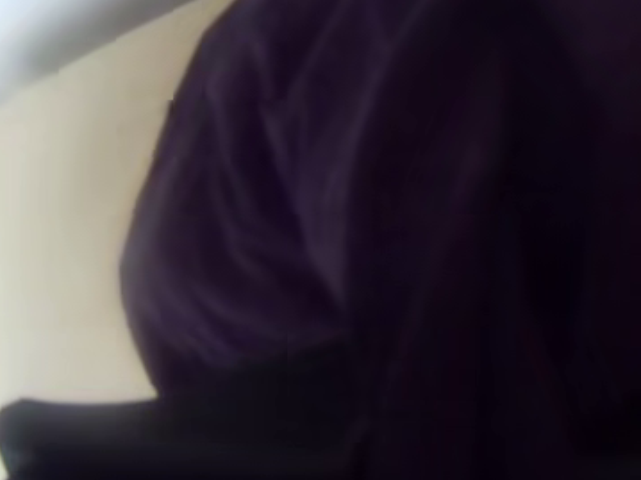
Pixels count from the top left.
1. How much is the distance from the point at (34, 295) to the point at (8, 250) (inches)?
3.7 inches
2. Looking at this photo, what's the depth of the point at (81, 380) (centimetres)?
46.0 centimetres
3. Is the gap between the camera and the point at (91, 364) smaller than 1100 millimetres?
yes
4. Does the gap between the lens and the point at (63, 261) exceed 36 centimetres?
yes
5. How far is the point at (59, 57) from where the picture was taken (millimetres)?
999 millimetres
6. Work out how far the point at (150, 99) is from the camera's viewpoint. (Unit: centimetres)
44.4 centimetres
